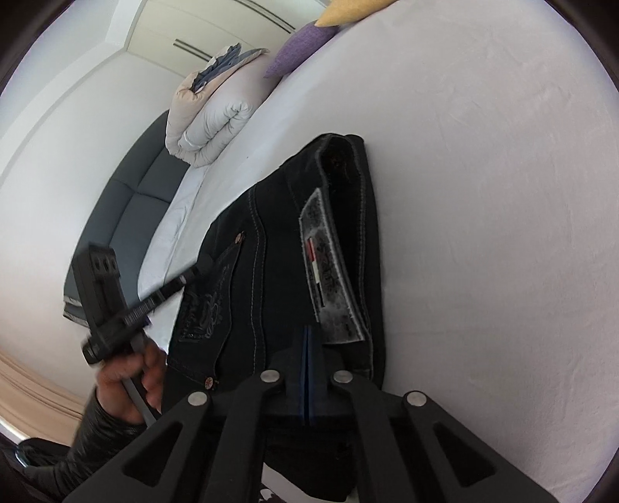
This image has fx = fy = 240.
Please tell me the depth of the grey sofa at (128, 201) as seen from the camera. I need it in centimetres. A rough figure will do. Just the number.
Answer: 138
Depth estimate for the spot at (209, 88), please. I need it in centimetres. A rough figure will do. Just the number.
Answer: 76
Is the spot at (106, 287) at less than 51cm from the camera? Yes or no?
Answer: yes
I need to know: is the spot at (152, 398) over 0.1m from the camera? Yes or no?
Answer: yes
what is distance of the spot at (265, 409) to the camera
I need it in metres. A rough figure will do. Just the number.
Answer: 0.07
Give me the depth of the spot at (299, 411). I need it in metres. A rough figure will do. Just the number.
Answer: 0.07
